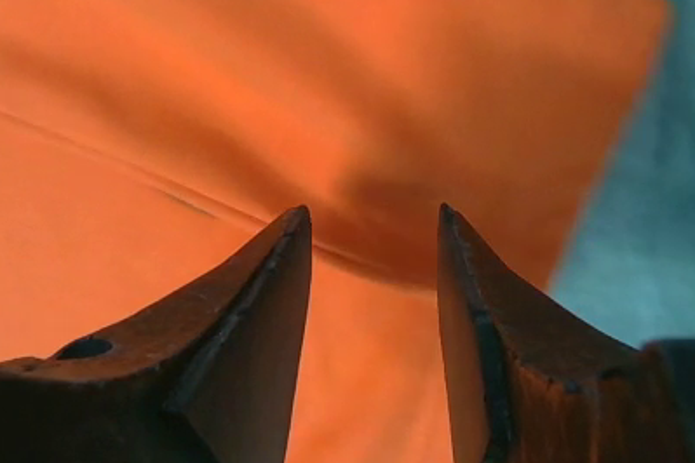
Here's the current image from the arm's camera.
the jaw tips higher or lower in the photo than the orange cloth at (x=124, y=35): Lower.
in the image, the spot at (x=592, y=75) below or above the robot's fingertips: Above.
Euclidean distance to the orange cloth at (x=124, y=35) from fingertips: 3.0 inches.
